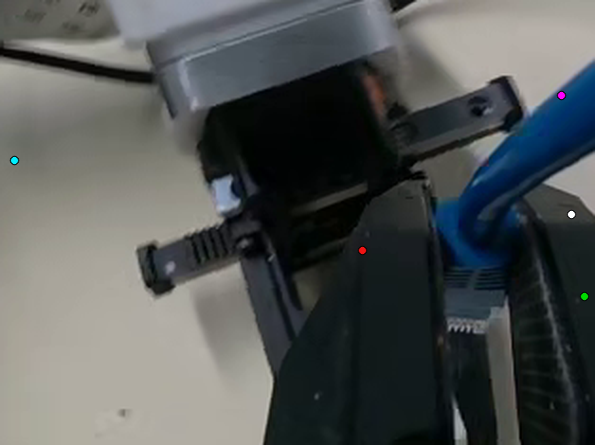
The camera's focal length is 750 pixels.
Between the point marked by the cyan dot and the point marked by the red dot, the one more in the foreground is the point marked by the red dot.
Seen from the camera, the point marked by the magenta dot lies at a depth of 5.7 cm.
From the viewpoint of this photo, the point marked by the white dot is 7.8 cm away.
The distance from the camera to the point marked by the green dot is 6.8 cm.
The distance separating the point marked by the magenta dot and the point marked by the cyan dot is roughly 26.7 cm.
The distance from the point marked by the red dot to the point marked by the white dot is 2.3 cm.
